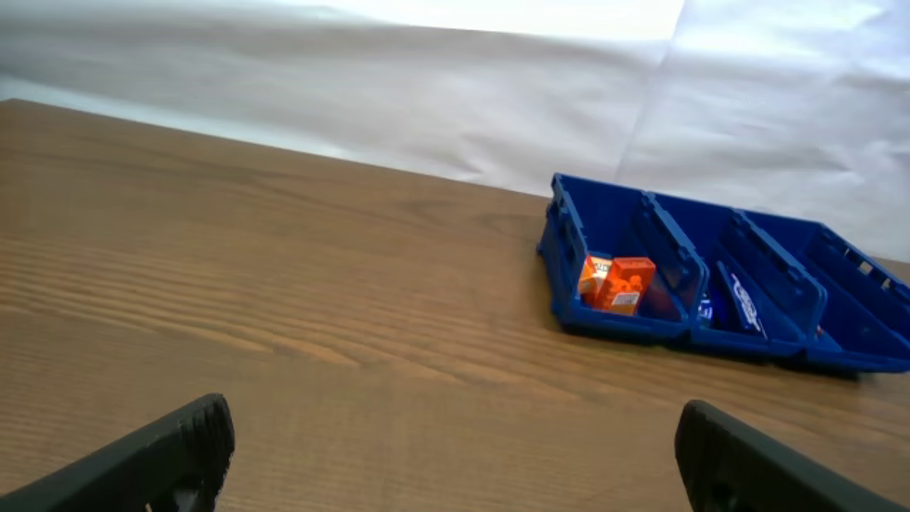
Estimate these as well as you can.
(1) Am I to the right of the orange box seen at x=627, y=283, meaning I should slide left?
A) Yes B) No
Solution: B) No
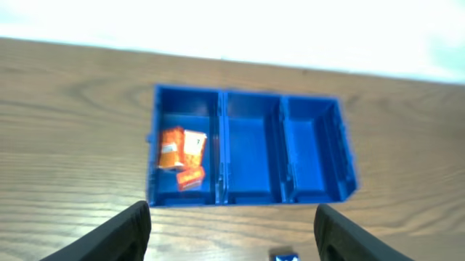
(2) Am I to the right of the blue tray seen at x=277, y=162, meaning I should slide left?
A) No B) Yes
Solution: A) No
